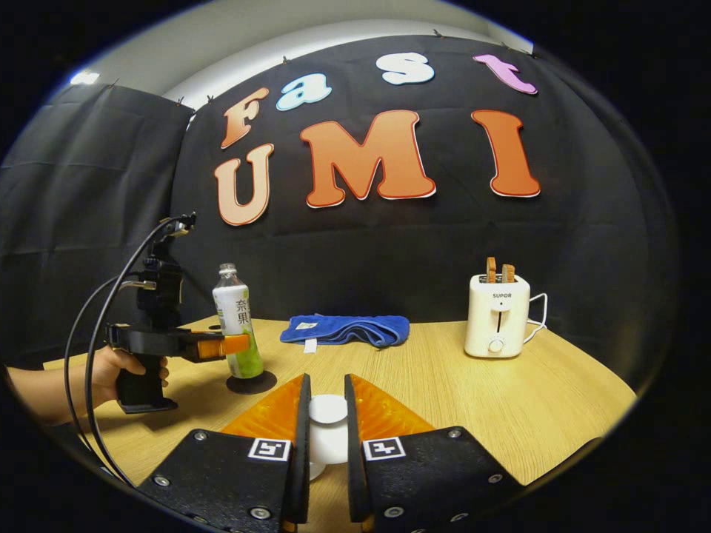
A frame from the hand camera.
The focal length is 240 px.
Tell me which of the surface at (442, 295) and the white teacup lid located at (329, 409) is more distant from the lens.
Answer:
The surface at (442, 295).
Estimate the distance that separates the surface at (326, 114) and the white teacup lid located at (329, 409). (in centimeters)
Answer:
Approx. 74.9 cm.
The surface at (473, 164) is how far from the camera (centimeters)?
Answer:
Approx. 46.8 cm.
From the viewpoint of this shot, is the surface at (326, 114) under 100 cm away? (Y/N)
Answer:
Y.
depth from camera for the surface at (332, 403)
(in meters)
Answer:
Approx. 0.111 m.
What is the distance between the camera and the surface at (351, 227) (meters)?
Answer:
Approx. 0.591 m.
